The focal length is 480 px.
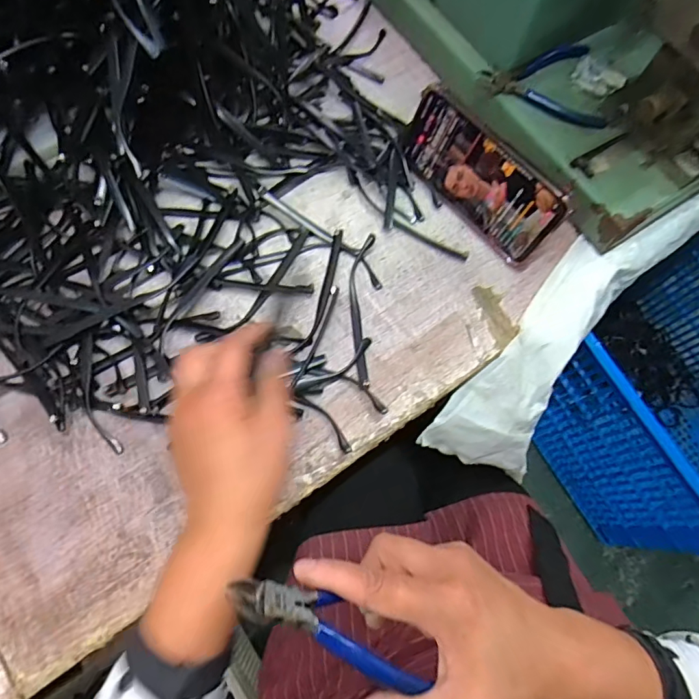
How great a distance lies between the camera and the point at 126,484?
36.1 centimetres

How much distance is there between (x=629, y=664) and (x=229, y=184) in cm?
44.6

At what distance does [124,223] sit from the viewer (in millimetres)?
421

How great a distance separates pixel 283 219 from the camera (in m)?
0.442

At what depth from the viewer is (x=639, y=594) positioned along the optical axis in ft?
3.504

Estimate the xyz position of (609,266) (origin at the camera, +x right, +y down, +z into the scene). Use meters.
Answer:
(0.244, -0.078, 0.453)

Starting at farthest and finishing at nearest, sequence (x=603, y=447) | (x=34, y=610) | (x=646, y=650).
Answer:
(x=603, y=447)
(x=34, y=610)
(x=646, y=650)

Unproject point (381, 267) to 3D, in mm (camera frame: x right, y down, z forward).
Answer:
(29, -74, 440)

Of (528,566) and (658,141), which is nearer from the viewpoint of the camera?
(658,141)

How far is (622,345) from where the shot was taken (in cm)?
122.9

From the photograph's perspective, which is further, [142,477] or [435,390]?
[435,390]

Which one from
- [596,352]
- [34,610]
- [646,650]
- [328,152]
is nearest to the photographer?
[646,650]

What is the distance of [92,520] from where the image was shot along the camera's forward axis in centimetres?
35.3

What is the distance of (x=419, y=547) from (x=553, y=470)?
0.982 m

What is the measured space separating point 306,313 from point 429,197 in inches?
6.65

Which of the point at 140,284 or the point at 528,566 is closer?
the point at 140,284

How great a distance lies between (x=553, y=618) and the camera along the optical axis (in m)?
0.256

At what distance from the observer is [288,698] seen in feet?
1.275

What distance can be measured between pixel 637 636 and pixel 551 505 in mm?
927

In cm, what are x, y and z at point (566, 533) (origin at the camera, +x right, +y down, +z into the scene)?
(49.9, 42.3, 111.0)

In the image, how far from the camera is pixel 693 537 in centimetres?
80.5

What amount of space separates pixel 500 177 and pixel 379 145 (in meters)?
0.128

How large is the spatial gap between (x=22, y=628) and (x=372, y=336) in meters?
0.327
